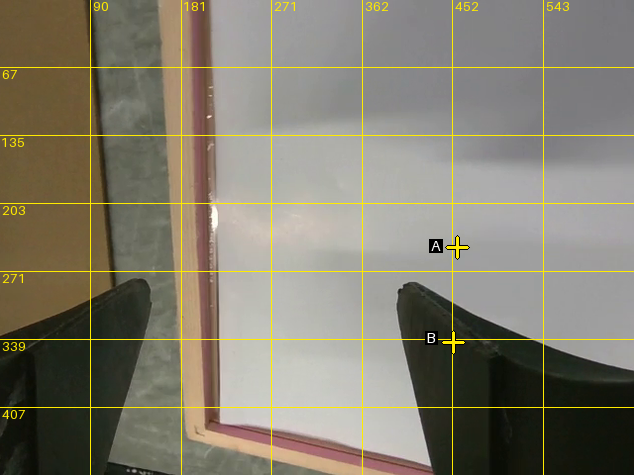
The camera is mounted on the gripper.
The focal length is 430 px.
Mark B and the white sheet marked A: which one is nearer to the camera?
mark B
